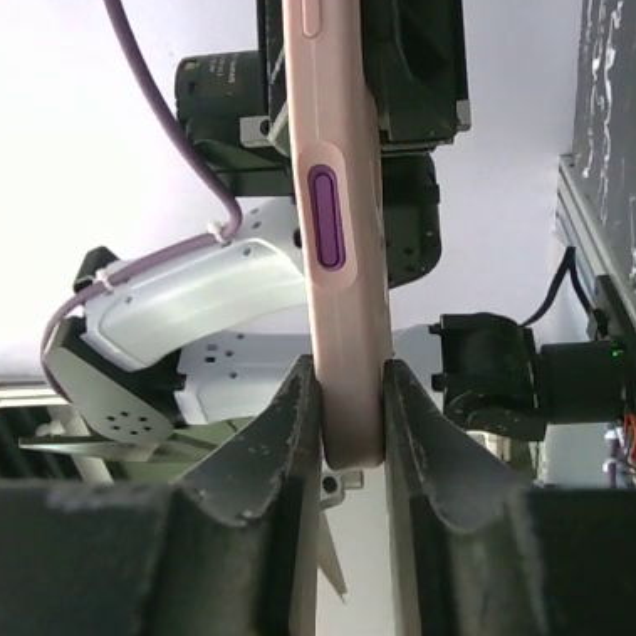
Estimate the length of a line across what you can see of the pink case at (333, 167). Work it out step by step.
Real size ≈ 1.7 cm
Opposite edges: (294, 171), (379, 164)
Size in pixels = √((379 − 294)² + (171 − 164)²) = 85 px
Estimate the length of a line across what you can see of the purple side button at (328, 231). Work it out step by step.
Real size ≈ 2.0 cm
Opposite edges: (321, 164), (333, 271)
Size in pixels = √((333 − 321)² + (271 − 164)²) = 108 px
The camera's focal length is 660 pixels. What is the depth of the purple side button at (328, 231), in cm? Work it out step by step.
Distance from the camera = focal length × real size / size in pixels = 660 × 2.0 / 108 = 12.2 cm
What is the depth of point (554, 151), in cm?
72.5
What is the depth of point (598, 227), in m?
0.585
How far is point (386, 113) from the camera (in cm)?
18.1
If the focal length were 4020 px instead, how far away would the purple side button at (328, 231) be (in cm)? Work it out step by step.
Distance from the camera = focal length × real size / size in pixels = 4020 × 2.0 / 108 = 74.4 cm
